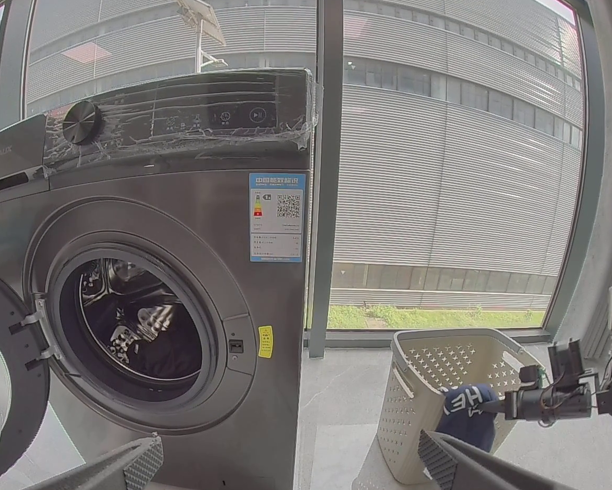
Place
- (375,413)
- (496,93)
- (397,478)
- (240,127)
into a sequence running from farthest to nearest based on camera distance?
(496,93) → (375,413) → (397,478) → (240,127)

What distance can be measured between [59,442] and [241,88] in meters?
1.048

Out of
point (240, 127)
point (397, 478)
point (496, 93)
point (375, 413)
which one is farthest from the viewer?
point (496, 93)

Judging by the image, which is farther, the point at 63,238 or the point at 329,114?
the point at 329,114

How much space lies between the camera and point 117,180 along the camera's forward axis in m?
0.315

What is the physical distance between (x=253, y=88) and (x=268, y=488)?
2.483 ft

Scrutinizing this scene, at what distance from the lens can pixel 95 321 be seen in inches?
17.32

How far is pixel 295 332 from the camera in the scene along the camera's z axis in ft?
1.223

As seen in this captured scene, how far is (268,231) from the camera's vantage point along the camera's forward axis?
0.340 meters

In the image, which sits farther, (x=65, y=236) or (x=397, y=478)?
(x=397, y=478)

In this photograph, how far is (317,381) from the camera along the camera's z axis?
950 millimetres

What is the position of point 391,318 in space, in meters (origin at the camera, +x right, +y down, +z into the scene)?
(0.416, 0.340, 1.255)

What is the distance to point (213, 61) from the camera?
97.8 centimetres

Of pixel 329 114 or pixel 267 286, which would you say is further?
pixel 329 114

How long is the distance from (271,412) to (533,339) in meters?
1.658

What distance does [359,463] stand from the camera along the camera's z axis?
598 mm

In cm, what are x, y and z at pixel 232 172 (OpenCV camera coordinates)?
(-8.7, -8.9, 32.2)

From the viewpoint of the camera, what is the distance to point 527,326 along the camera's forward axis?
52.52 inches

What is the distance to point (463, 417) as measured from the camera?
0.416m

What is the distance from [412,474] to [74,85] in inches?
76.22

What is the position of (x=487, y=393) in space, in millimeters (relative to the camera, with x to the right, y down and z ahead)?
(359, 269, 421)

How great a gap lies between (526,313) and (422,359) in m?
1.133

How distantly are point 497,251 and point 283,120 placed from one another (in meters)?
1.323
